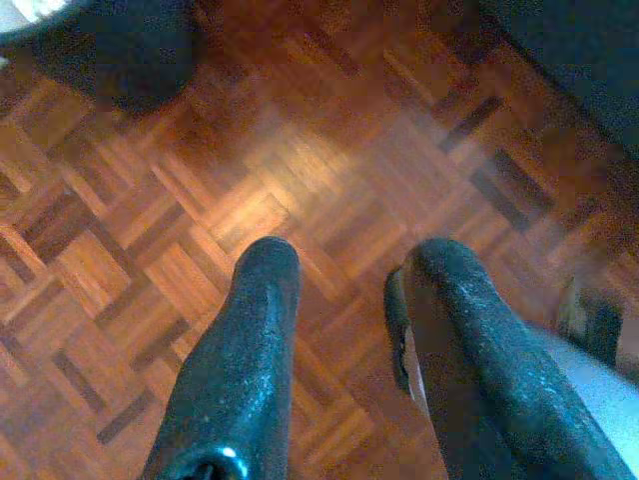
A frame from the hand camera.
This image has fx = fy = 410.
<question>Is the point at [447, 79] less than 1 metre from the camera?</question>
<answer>yes</answer>
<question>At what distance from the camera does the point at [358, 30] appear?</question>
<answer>0.661 metres</answer>
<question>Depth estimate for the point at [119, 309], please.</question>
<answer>0.666 metres</answer>
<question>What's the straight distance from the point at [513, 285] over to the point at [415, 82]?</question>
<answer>0.363 metres</answer>
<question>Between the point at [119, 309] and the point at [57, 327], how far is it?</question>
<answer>0.112 metres</answer>
